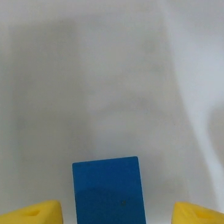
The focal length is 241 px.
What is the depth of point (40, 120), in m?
0.150
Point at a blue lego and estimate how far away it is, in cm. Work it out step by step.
Location: (108, 201)
Endpoints: (75, 209), (143, 201)
Span in the image = √((143 − 75)² + (209 − 201)²) = 68 px
Real span ≈ 3.2 cm
Distance from the camera = focal length × real span ÷ span in the image = 241 × 3.2 ÷ 68 = 11.3 cm
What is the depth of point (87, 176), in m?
0.114
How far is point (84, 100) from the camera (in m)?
0.154
